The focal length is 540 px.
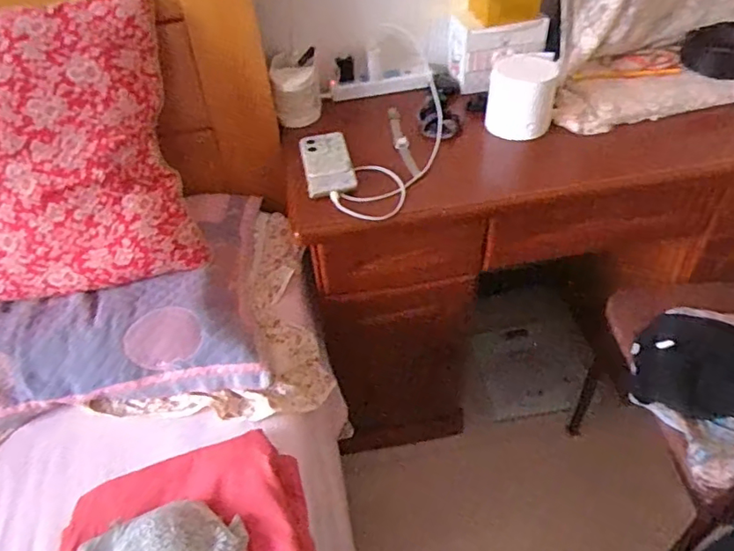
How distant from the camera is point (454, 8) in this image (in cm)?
103.0

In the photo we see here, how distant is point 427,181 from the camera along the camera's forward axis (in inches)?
41.51

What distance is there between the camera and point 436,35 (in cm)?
105.0

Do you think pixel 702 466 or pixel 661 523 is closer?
pixel 702 466

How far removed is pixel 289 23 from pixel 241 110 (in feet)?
0.604

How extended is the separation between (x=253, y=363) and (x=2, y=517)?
38.1cm

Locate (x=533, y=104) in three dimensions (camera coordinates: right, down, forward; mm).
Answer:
(271, -281, 894)

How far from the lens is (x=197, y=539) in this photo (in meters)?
0.586

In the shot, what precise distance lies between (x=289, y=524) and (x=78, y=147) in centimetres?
60.6

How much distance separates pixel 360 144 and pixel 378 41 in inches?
8.00

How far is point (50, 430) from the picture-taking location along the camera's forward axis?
806mm

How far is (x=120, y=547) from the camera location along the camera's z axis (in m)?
0.595

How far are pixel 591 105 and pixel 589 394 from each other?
67.8cm

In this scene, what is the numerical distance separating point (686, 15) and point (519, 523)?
1.096 metres

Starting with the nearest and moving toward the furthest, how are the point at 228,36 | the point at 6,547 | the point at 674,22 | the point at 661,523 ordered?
the point at 6,547 → the point at 228,36 → the point at 674,22 → the point at 661,523

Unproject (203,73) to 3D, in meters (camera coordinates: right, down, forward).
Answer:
(-0.284, -0.351, 0.919)

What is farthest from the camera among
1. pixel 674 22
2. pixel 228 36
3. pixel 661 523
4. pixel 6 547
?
pixel 661 523

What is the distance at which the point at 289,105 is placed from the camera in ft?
3.253

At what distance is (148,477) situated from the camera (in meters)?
0.684

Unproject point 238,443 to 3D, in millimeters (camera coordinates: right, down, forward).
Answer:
(-162, 208, 678)

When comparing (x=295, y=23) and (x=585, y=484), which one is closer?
(x=295, y=23)

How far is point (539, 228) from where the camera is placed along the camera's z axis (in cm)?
107.1

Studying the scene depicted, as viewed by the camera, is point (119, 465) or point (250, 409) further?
point (250, 409)
